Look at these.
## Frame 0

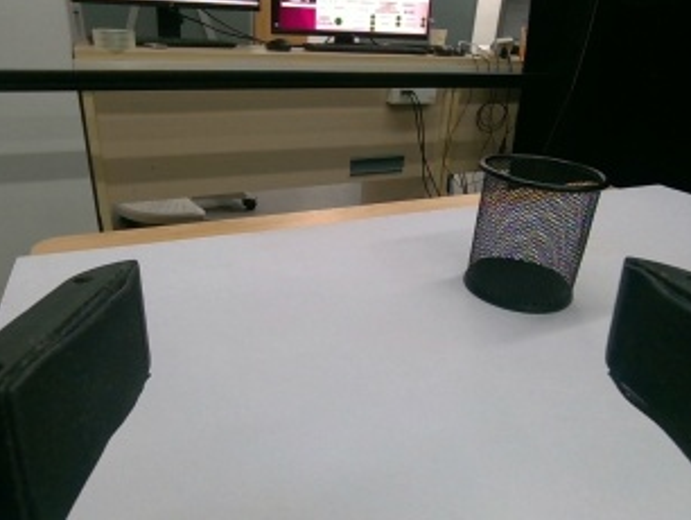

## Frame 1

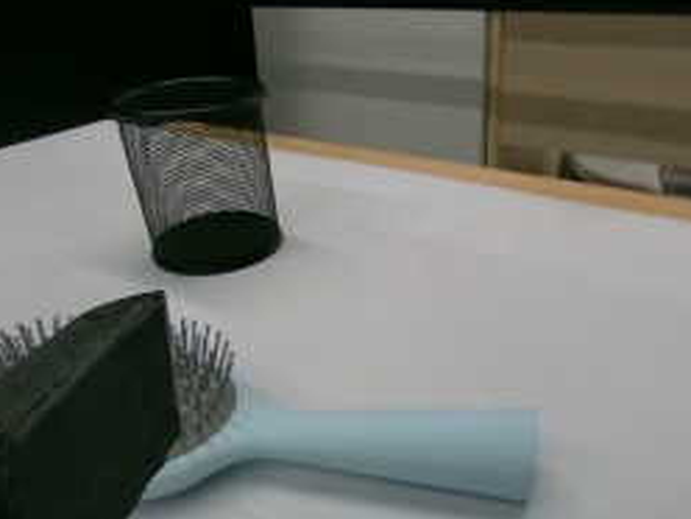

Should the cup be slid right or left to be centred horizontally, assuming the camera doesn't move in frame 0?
Left
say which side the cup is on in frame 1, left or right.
Left
